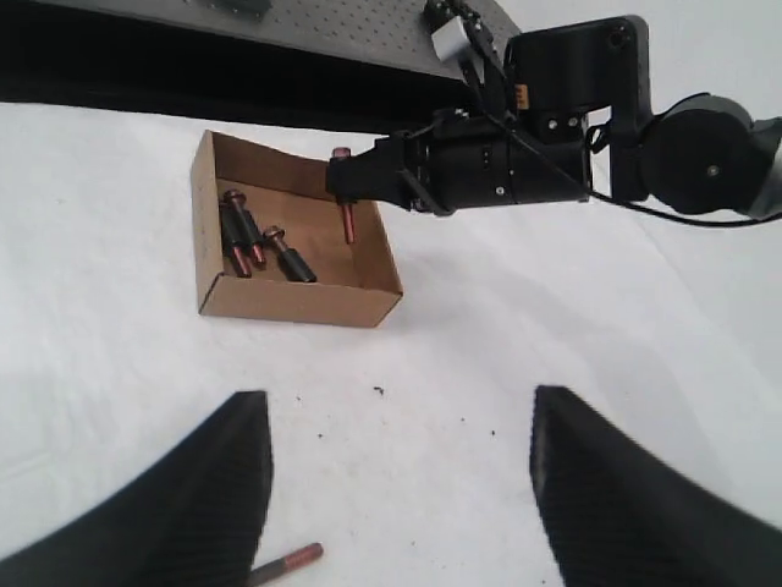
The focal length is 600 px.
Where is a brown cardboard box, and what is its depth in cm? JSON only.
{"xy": [357, 290], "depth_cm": 45.7}
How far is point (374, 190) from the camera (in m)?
0.423
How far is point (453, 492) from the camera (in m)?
0.449
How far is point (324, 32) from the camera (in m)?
0.676
